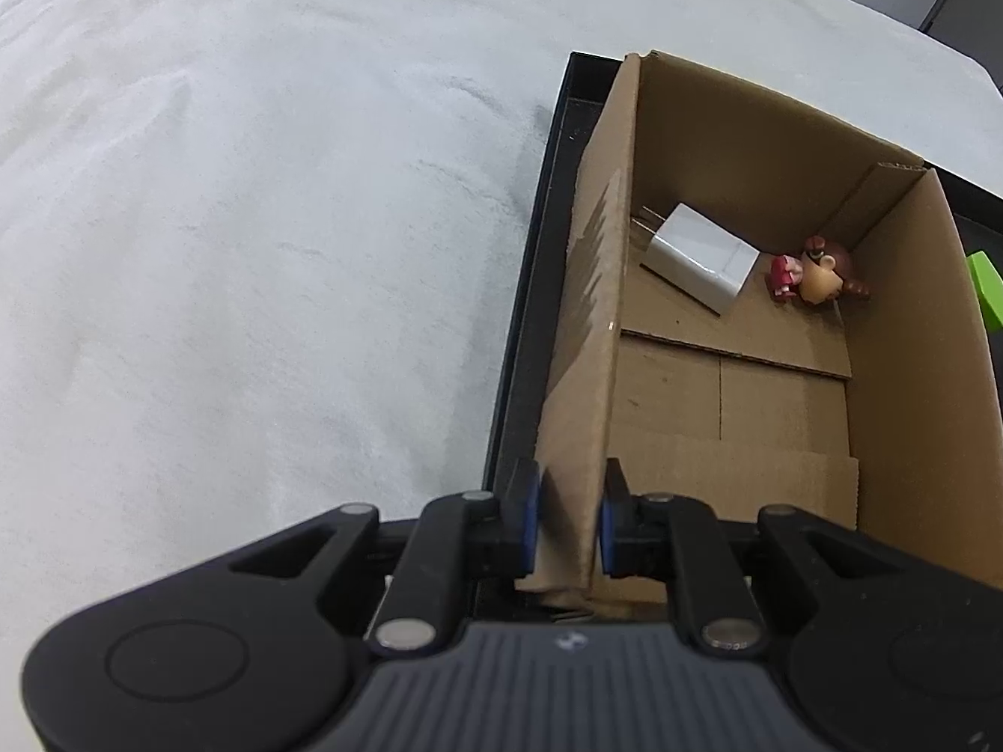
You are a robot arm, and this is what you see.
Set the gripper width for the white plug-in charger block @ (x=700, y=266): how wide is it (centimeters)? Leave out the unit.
4.7
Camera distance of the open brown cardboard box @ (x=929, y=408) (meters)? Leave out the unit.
0.194
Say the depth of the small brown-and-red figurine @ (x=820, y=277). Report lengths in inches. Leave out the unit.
9.8
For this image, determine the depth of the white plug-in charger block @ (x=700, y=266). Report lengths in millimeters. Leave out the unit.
245
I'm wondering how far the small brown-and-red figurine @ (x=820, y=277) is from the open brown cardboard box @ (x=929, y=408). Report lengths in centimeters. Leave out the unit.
8.5
